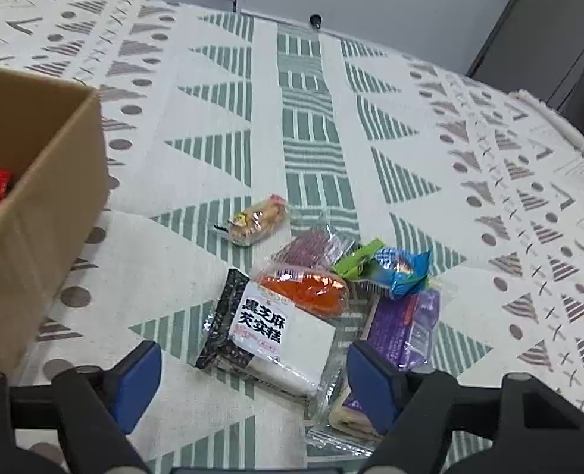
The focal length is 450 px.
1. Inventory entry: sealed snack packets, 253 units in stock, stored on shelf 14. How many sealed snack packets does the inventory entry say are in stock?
The entry lists 253 units in stock.
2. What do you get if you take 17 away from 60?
43
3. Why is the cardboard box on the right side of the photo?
It's actually on the left side.
4. please estimate depth for the sesame pack at column 265, row 331
Give it in inches. Tell me briefly.
That's 8.9 inches.
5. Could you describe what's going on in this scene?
A small pile of wrapped snacks and sweets sits on a pale cloth patterned with green triangles and brown dots. Part of a cardboard box shows at the left edge. Two dark gripper fingers with blue pads reach in from the bottom.
6. Work out how far the box at column 36, row 227 is from the camera's viewpoint. Give it in inches. Tell me briefly.
Depth: 6.4 inches.
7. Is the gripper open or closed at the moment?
It's open.
